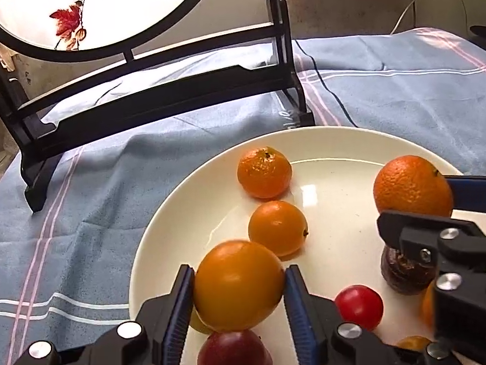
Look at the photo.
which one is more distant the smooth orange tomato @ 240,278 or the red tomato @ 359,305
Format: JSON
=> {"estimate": "red tomato"}
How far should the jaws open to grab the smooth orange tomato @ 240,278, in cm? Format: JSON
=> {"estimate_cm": 3.3}
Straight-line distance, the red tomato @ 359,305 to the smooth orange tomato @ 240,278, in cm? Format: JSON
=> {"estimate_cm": 8.2}
